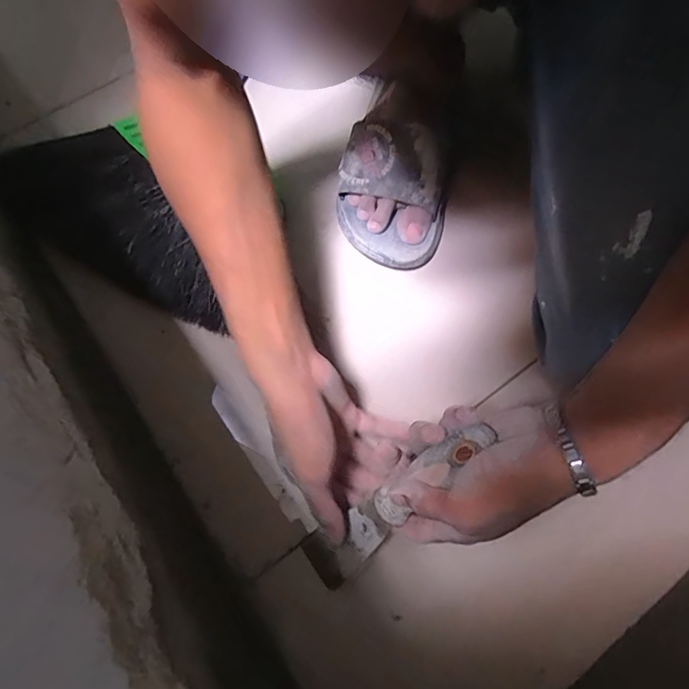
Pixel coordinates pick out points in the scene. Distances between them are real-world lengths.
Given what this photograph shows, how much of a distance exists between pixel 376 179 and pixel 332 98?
315 millimetres

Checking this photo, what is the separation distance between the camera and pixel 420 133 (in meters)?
0.466

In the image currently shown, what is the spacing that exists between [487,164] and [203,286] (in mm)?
317

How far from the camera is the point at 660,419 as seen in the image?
0.254 metres

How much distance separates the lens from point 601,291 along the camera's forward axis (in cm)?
33.3

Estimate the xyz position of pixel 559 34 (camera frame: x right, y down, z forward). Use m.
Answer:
(0.157, -0.226, 0.336)

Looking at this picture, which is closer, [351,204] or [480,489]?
[480,489]

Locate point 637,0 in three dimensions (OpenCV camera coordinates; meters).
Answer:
(0.201, -0.236, 0.315)

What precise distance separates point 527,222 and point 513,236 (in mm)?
19

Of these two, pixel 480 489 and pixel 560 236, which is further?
pixel 560 236

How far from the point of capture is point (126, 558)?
26.1 centimetres

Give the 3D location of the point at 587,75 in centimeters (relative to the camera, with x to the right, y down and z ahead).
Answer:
(17.5, -19.3, 32.9)

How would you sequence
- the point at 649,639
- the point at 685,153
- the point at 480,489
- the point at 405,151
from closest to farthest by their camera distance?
the point at 480,489
the point at 685,153
the point at 649,639
the point at 405,151

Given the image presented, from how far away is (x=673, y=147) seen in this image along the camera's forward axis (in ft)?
1.026

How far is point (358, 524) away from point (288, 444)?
9.7 cm

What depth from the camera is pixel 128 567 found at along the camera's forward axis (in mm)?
257

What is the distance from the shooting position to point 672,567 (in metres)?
0.387

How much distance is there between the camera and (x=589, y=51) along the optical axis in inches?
12.90

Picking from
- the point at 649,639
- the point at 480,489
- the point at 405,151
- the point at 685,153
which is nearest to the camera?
the point at 480,489

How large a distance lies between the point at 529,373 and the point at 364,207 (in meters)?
0.236

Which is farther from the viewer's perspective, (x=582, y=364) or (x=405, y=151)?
(x=405, y=151)

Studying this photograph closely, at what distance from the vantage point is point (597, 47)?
0.326 m

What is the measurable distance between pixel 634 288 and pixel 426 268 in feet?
0.682
